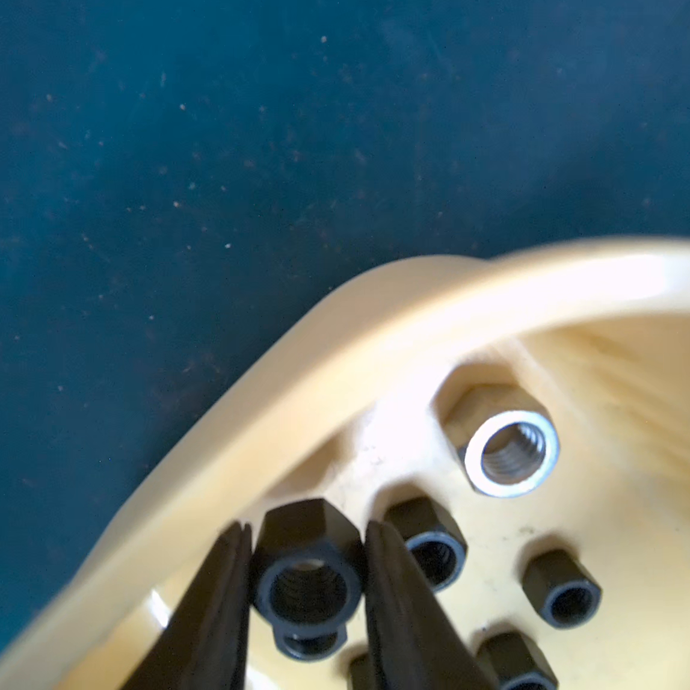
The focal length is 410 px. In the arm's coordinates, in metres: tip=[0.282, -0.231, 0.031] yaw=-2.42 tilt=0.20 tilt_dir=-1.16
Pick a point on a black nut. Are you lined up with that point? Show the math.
Black nut: at (422, 520)
Spot straight below the gripper: (310, 545)
Error right in the image ~ 0.029 m
Error up in the image ~ -0.002 m
Image right, in the arm's axes = (cos(yaw), sin(yaw)) = (cos(-2.42), sin(-2.42)) = (-0.751, -0.661)
Image up, in the arm's axes = (-sin(yaw), cos(yaw)) = (0.661, -0.751)
Move = error right * image right + error up * image up = 0.029 * (-0.751, -0.661) + (-0.002) * (0.661, -0.751) = (-0.023, -0.018) m
Goal = tip + move = (0.282, -0.231) + (-0.023, -0.018) = (0.259, -0.249) m
Length of the move = sqrt((-0.023)**2 + (-0.018)**2) = 0.029 m
Lined up (within 0.02 m)? 0.029 >= 0.02, so no
